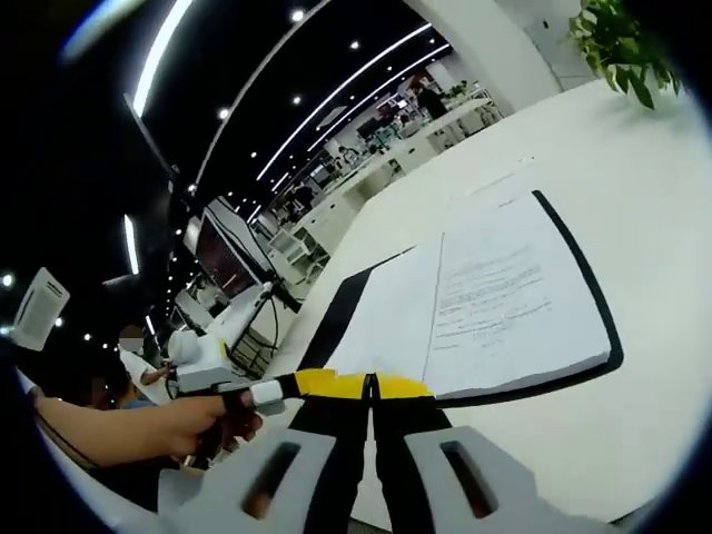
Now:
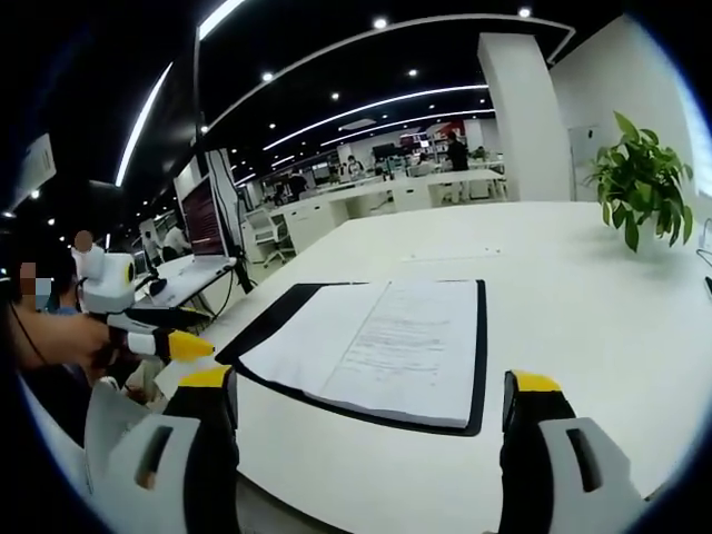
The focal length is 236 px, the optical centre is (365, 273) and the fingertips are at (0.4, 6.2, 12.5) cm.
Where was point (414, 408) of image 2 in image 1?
[547, 364]
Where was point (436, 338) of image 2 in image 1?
[527, 268]
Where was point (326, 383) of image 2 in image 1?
[423, 375]
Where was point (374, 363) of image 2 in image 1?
[471, 327]
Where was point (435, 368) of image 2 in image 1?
[546, 303]
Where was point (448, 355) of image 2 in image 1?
[552, 281]
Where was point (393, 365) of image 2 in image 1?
[494, 320]
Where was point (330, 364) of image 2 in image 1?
[421, 350]
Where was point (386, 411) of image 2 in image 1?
[516, 380]
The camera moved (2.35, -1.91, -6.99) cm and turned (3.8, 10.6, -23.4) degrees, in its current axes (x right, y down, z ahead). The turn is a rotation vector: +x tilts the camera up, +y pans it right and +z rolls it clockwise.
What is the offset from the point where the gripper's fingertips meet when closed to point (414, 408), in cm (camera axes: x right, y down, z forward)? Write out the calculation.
In image 1: (547, 364)
Lens distortion: too large to triangulate
Estimated depth: about 22.1 cm
Right of the camera: about 5.4 cm
Down from the camera: about 14.7 cm
From the fingertips = (right, down, depth) - fingertips = (5.4, 14.7, 22.1) - (0.4, 6.2, 12.5) = (5.0, 8.5, 9.6) cm
If I closed now, would that point be between the fingertips? no
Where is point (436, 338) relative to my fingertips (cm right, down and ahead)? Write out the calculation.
In image 1: (527, 268)
Lens distortion: too large to triangulate
Estimated depth: about 31.5 cm
Right of the camera: about 10.2 cm
Down from the camera: about 9.3 cm
From the fingertips = (right, down, depth) - fingertips = (10.2, 9.3, 31.5) - (0.4, 6.2, 12.5) = (9.8, 3.1, 19.0) cm
If I closed now, would that point be between the fingertips? no
